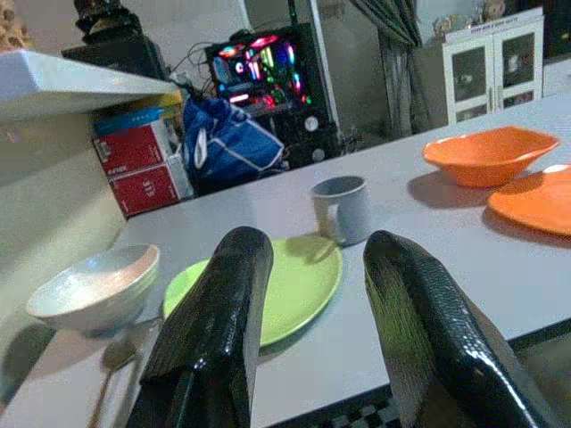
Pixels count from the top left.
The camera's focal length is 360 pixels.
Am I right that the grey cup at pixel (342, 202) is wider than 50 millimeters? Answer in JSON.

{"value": true}

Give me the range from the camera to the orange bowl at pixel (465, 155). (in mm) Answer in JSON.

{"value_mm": 650}

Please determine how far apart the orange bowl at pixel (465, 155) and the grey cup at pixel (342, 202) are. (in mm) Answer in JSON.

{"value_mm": 320}

